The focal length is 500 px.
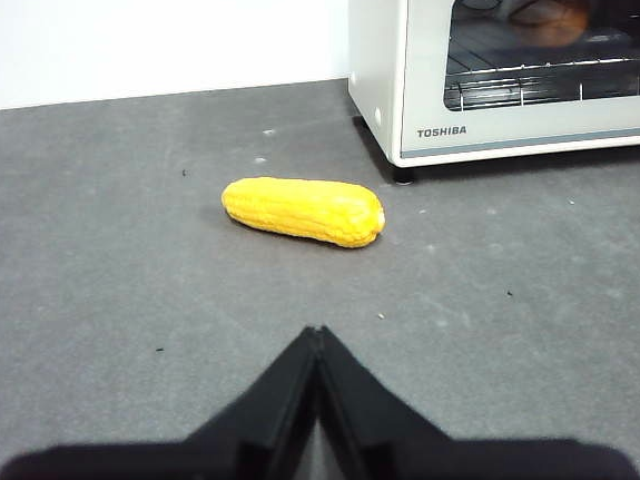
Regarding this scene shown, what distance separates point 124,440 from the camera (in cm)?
24.4

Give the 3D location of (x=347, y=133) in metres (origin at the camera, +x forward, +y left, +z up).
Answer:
(0.562, -0.031, 0.119)

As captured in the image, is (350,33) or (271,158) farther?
(350,33)

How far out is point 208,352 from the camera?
29.1 centimetres

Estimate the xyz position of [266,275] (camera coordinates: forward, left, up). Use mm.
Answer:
(349, 37, -25)

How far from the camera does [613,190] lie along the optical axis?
16.67 inches

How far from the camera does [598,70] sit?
16.02 inches

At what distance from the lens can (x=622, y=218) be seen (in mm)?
388

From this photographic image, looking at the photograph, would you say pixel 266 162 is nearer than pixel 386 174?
No

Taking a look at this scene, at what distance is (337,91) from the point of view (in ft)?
2.25

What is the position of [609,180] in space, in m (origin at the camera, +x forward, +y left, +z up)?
(0.438, -0.248, 0.051)

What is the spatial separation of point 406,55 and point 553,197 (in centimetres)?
16.9

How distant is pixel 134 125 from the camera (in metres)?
0.61

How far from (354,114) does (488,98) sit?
22.9cm

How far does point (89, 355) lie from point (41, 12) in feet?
1.74

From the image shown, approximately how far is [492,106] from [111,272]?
1.047 feet

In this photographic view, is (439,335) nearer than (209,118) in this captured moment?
Yes

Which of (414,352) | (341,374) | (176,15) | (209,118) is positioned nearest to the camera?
(341,374)

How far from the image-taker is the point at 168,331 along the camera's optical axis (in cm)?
30.6

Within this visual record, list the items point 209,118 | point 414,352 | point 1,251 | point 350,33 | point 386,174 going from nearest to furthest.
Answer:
point 414,352 < point 1,251 < point 386,174 < point 350,33 < point 209,118

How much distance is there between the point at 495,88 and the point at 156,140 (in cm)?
36.1

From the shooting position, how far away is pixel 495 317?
304 millimetres

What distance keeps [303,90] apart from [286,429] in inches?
25.99
